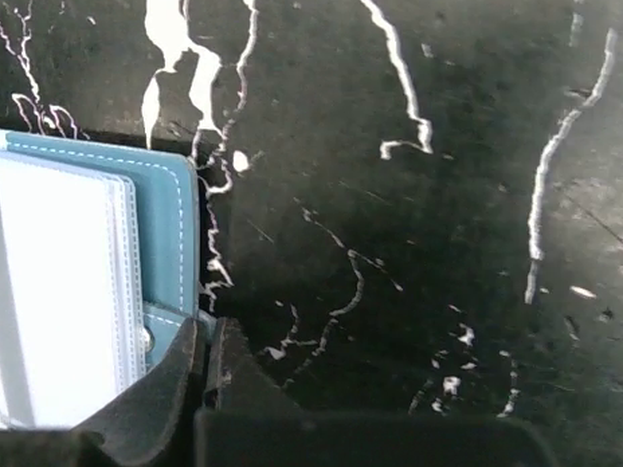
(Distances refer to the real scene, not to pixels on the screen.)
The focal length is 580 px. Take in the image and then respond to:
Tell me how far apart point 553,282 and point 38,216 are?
4.94 inches

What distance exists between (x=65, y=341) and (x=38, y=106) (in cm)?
6.7

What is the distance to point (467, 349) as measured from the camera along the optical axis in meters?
0.137

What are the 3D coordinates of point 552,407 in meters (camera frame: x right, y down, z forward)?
(0.054, 0.039, 0.136)

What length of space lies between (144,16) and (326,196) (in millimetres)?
61

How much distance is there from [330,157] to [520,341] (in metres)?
0.058

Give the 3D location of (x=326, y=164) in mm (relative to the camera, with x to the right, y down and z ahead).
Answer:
(3, -15, 134)

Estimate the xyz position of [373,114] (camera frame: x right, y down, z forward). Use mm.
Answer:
(13, -25, 128)

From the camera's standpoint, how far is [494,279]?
13.0 centimetres

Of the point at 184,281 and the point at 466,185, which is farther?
the point at 184,281

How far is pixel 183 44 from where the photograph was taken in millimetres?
135

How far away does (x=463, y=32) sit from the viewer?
0.118m

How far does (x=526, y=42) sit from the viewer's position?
0.115m

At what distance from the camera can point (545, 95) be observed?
0.384 ft

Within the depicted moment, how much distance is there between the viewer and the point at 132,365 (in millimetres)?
158

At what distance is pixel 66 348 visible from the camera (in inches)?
6.33

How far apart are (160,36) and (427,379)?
0.340ft

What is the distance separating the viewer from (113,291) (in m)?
0.150

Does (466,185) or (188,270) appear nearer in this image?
(466,185)
